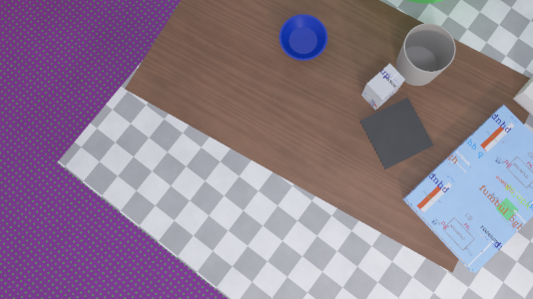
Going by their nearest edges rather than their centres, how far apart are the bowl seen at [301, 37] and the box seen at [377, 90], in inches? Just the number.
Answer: 4
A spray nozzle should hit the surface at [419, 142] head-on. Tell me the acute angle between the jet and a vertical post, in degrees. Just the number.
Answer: 0
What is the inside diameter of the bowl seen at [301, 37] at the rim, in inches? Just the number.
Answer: 3
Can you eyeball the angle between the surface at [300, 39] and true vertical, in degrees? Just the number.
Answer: 90
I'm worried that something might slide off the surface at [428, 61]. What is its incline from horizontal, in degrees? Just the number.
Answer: 0
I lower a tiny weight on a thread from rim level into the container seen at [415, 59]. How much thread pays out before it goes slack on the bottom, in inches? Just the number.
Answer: 4
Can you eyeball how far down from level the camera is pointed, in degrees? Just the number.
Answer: 82
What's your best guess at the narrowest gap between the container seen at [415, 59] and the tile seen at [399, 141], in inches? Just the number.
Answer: 1
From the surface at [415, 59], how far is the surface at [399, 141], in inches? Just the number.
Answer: 6
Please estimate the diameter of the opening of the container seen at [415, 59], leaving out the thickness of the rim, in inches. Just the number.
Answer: 3
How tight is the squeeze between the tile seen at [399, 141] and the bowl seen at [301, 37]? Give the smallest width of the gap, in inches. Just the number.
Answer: 5
